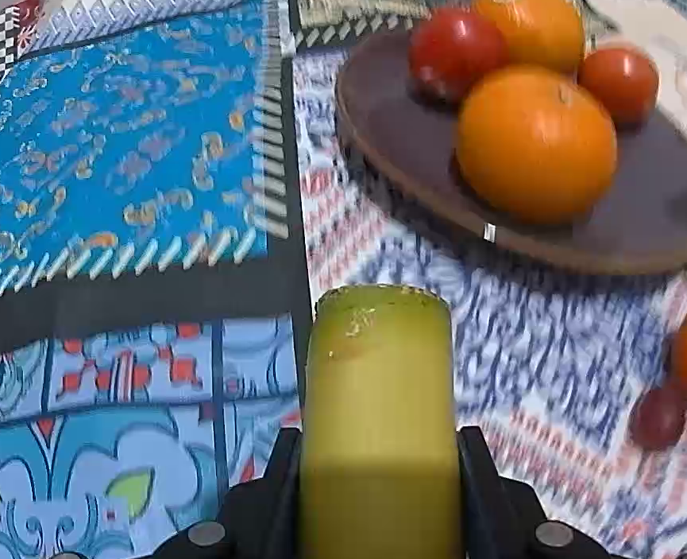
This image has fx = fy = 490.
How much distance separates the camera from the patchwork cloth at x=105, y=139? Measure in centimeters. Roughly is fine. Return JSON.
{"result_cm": 22}
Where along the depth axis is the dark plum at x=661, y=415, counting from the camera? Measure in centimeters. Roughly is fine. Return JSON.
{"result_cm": 13}
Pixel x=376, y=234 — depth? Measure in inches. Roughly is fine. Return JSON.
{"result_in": 7}
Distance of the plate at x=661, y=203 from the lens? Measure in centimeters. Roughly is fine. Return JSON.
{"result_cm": 19}
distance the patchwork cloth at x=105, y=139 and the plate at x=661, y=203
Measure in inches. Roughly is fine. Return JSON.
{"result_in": 11}
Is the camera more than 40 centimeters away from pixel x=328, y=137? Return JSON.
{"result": false}
